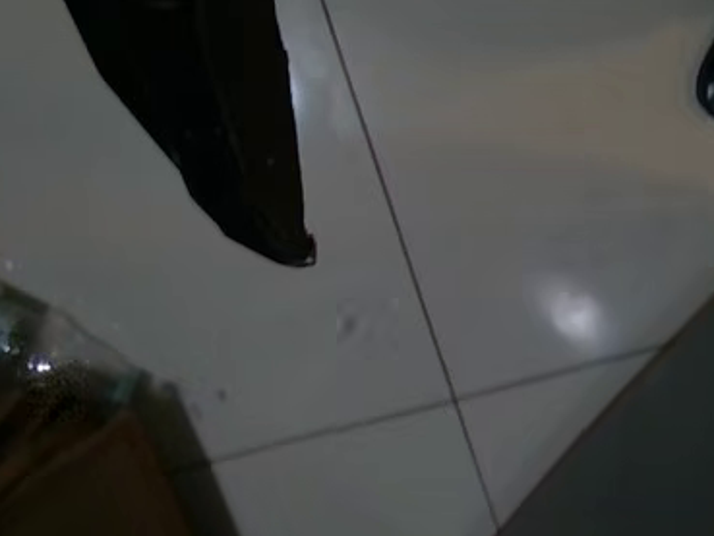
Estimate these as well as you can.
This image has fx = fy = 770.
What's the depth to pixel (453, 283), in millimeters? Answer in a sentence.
From the lens, pixel (453, 283) is about 730 mm away.
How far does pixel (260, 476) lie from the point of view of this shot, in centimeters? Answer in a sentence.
The estimated depth of pixel (260, 476) from the camera is 82.5 cm.
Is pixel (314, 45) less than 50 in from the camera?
Yes
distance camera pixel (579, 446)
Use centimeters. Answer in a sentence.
Measured from the camera, pixel (579, 446) is 75.8 cm away.
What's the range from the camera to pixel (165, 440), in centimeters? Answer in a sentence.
Pixel (165, 440) is at a depth of 81.9 cm.
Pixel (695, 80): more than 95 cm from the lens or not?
No
